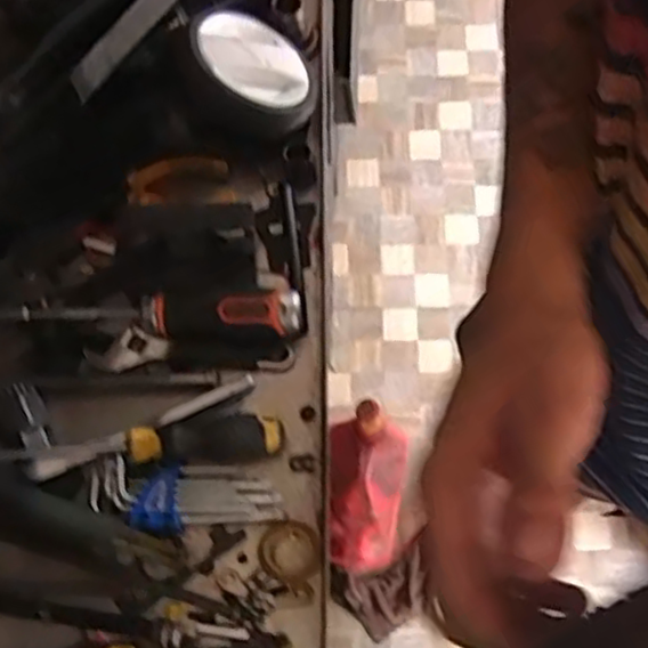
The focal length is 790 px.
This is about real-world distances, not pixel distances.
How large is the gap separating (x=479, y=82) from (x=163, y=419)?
1.418 meters

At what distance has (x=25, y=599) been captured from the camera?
20.39 inches

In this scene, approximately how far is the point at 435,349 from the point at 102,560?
1097 millimetres

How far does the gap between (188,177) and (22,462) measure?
251mm

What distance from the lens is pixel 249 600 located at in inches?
20.17

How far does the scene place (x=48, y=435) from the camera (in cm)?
54.4

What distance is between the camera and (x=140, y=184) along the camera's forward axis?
624 mm

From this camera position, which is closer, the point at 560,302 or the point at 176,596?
the point at 560,302

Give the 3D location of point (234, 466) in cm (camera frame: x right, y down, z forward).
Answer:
(-6.2, 10.0, 54.7)

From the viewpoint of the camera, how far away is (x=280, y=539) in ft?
1.740

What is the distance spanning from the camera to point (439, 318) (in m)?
1.559

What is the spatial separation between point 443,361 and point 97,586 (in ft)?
3.532

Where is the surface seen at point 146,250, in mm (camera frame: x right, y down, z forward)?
(-131, -53, 598)

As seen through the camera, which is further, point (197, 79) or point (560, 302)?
point (197, 79)

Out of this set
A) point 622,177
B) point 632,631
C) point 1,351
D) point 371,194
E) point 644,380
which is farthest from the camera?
point 371,194

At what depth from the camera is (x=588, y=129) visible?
1.103 feet

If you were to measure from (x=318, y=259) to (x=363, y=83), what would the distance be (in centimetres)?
124.8

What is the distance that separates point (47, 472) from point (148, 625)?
0.122 metres

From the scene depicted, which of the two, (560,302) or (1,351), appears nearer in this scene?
(560,302)

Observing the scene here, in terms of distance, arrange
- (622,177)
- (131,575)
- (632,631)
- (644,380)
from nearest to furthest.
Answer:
1. (632,631)
2. (622,177)
3. (644,380)
4. (131,575)

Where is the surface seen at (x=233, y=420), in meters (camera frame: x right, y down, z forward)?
(-0.064, 0.069, 0.553)

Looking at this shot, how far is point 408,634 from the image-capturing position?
133.0 centimetres

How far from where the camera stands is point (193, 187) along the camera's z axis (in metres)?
0.637
